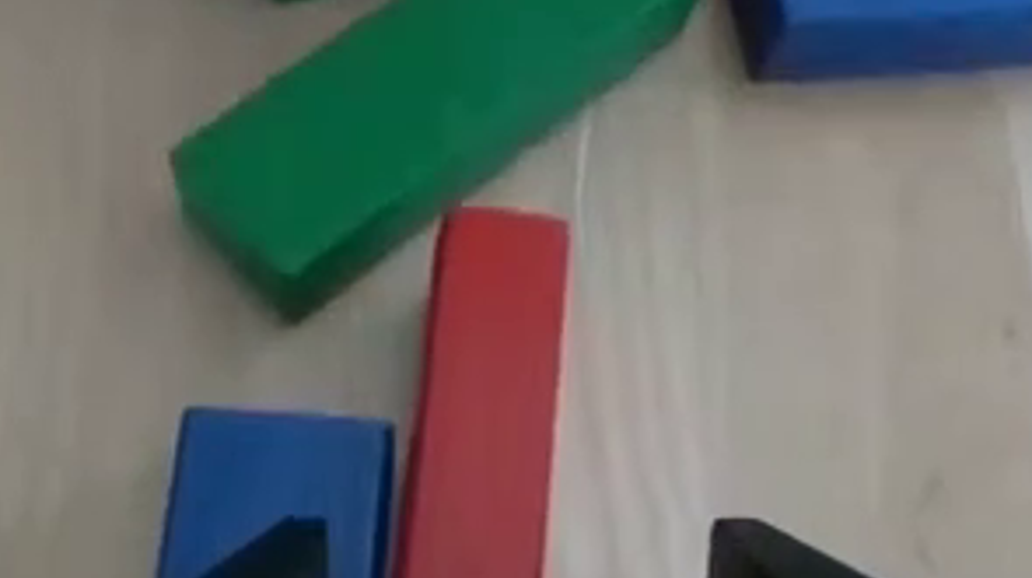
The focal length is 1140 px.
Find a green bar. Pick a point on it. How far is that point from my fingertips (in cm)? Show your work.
Where the fingertips would meet: at (524, 564), depth ≈ 10.9 cm
Green bar: at (400, 113), depth ≈ 14.6 cm
Ahead = object depth - fingertip depth = 14.6 - 10.9 = 3.7 cm
Right of the fingertips ≈ -1.2 cm
Down from the fingertips ≈ -5.1 cm
Distance = sqrt(ahead^2 + right^2 + down^2) = sqrt(3.7^2 + (-1.2)^2 + (-5.1)^2) = 6.4 cm
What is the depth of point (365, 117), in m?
0.145
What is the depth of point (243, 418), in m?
0.127
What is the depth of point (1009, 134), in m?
0.163
